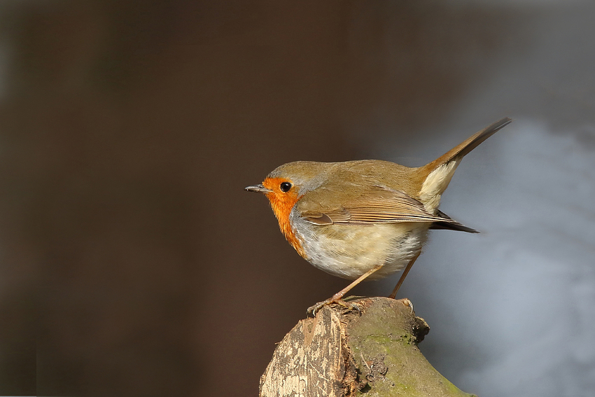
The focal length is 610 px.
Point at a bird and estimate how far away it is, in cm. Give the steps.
Position in the image: (364, 212)
Opposite edges: (282, 231), (511, 120)
Apparent span = sqrt((511 - 282)**2 + (231 - 120)**2) = 254 px
True span ~ 10.8 cm
Depth = focal length * true span / apparent span = 610 * 10.8 / 254 = 25.9 cm
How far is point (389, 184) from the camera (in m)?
0.263
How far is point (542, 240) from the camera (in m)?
0.325
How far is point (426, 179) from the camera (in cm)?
25.9
